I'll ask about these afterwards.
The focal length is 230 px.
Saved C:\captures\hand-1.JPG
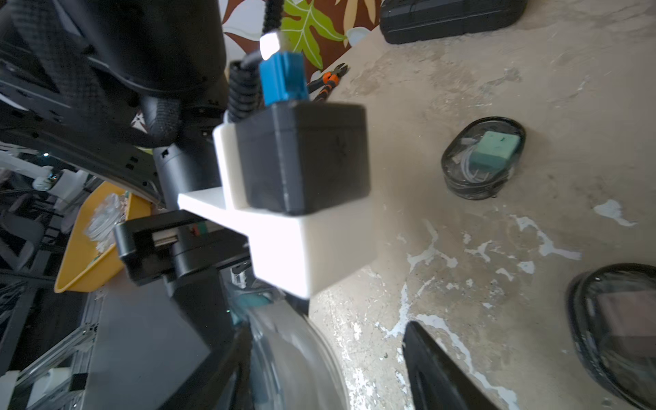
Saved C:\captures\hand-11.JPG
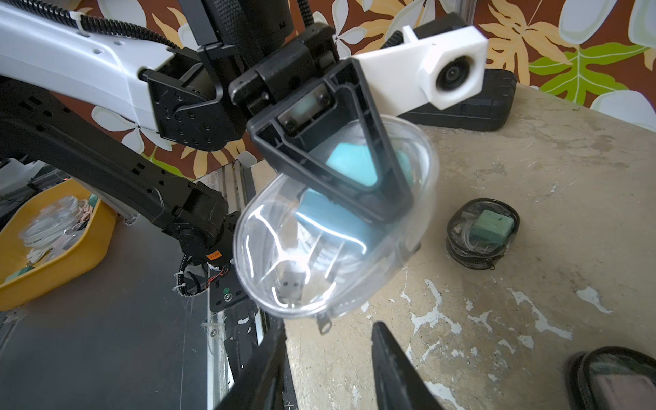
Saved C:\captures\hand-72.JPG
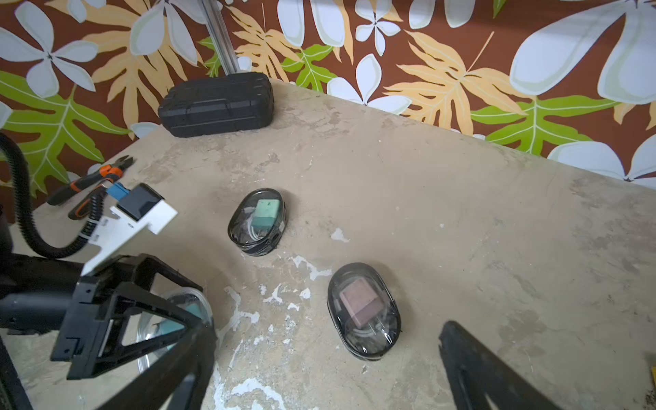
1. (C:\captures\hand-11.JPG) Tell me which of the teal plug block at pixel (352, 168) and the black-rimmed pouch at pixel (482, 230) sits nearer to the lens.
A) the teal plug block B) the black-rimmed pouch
A) the teal plug block
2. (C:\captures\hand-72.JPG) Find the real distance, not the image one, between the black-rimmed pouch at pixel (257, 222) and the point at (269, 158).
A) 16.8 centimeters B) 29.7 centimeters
A) 16.8 centimeters
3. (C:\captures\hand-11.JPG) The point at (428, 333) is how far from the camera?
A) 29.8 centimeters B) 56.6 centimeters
A) 29.8 centimeters
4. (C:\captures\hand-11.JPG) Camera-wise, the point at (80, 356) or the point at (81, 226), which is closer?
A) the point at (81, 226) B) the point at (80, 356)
B) the point at (80, 356)
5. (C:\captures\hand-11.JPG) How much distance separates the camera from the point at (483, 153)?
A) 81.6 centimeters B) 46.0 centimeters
B) 46.0 centimeters
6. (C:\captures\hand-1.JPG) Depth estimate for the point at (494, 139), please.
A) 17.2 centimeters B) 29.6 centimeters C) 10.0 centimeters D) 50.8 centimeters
B) 29.6 centimeters
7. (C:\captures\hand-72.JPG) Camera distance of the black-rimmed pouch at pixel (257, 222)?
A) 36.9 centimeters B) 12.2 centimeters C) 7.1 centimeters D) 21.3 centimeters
A) 36.9 centimeters
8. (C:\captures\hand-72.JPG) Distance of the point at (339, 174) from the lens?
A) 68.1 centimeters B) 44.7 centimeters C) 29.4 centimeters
B) 44.7 centimeters
